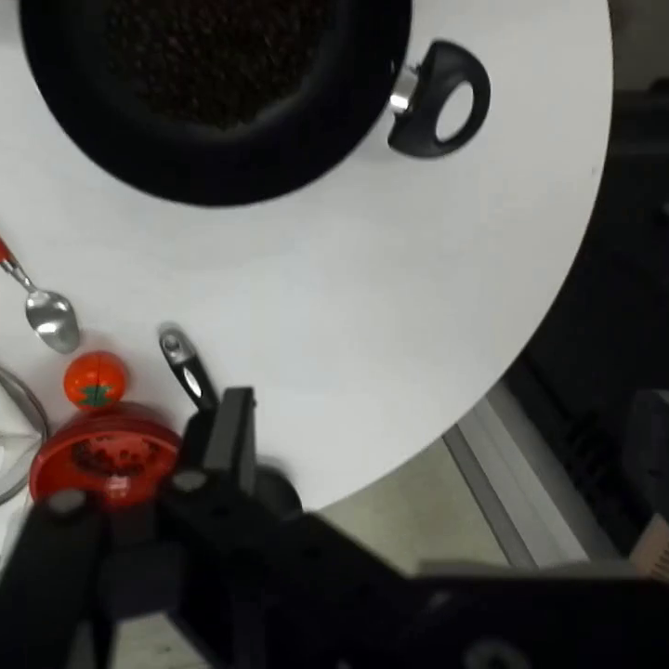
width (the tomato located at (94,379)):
2.4 inches.
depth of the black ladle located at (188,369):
26.7 inches.
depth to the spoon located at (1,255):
22.9 inches.
